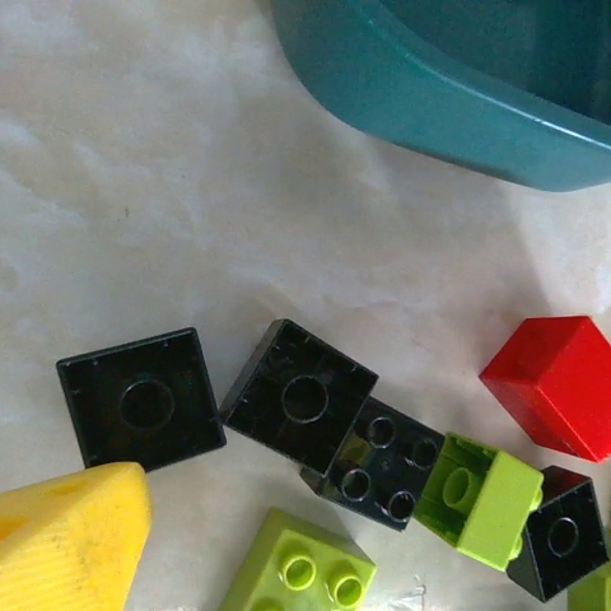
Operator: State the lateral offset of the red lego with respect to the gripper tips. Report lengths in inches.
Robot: 2.2 right
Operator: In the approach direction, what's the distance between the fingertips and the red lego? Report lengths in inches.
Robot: 2.5
